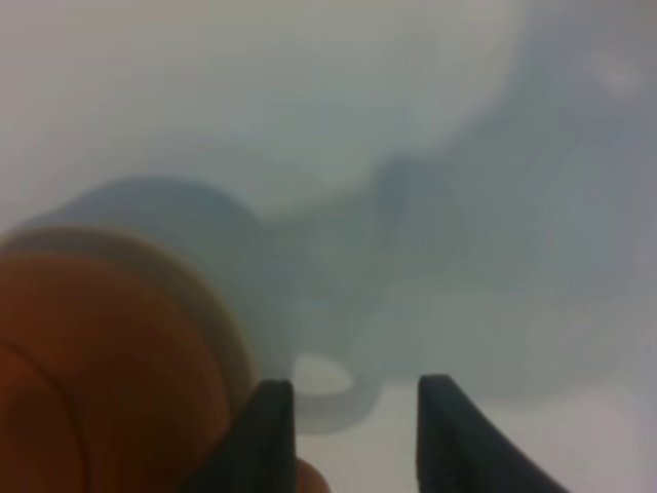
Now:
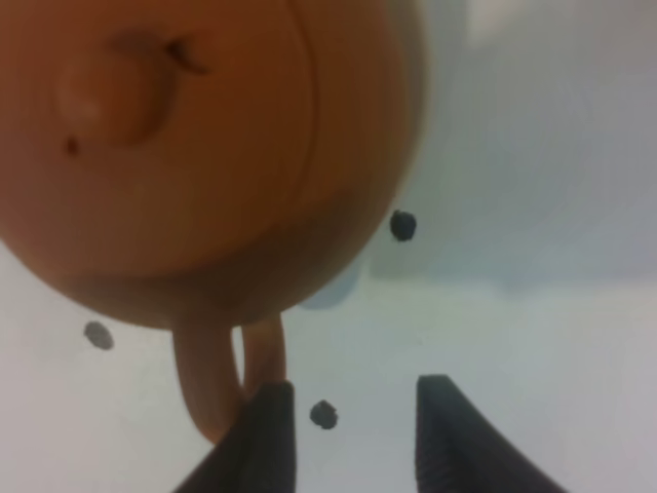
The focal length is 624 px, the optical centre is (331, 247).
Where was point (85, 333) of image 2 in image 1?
out of view
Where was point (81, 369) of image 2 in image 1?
out of view
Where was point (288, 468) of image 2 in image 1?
on the gripper
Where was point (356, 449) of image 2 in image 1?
out of view
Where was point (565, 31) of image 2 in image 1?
[408, 302]
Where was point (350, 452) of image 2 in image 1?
out of view
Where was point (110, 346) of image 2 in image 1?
out of view
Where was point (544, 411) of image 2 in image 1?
out of view
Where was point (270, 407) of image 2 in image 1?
on the gripper
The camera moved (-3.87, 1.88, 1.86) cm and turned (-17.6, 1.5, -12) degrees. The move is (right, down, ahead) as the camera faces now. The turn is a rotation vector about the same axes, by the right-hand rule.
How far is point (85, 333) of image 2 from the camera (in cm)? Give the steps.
In image 1: out of view, so can't triangulate
Depth ≈ 18.2 cm
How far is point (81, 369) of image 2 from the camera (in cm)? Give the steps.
In image 1: out of view, so can't triangulate
Depth ≈ 18.5 cm
